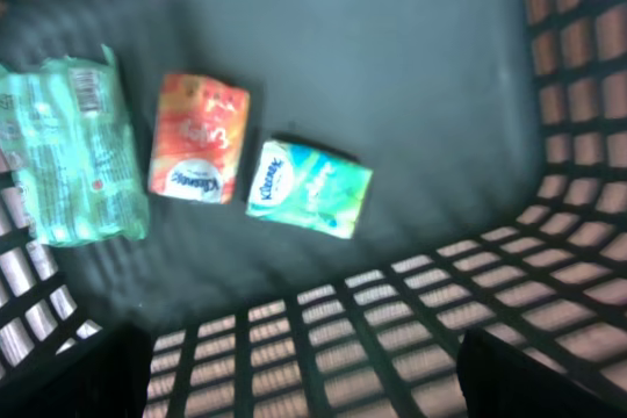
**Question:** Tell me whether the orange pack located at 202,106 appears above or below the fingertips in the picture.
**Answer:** above

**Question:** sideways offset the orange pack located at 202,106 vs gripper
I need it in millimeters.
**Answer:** left by 61 millimeters

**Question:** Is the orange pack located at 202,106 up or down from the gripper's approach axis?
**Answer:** up

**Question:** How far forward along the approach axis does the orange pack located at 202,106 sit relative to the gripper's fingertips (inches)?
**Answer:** 6.7 inches

